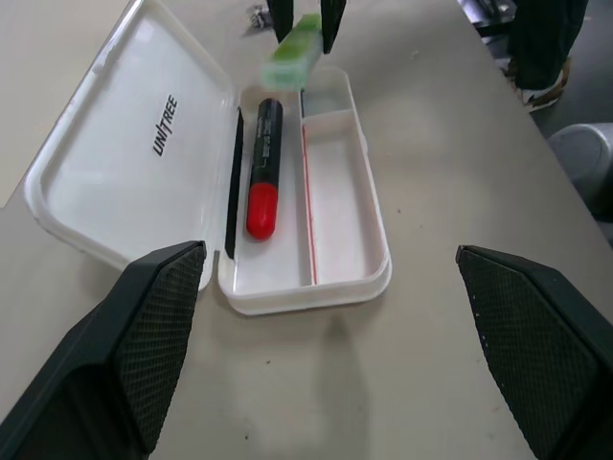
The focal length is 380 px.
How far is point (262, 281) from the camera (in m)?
0.20
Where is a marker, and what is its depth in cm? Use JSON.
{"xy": [266, 149], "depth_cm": 23.6}
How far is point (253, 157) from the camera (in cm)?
23.9
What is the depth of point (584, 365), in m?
0.06
